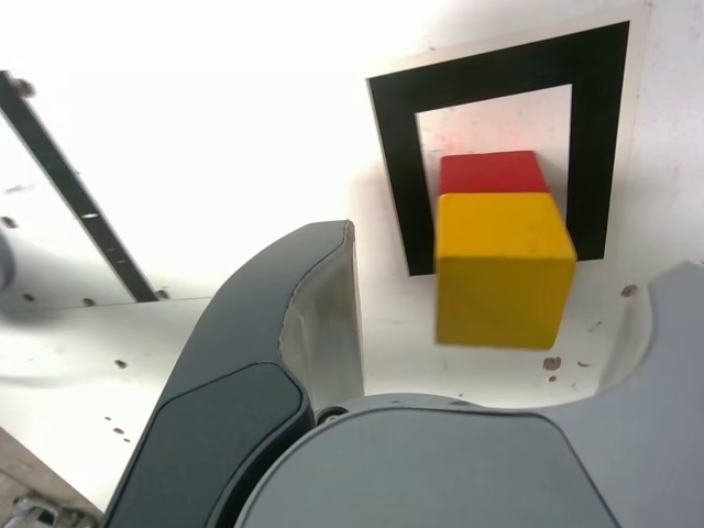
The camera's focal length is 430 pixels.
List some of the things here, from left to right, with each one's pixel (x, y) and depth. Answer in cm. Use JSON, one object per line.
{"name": "red block", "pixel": [505, 172], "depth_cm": 17.2}
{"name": "yellow cube", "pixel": [505, 262], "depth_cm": 12.8}

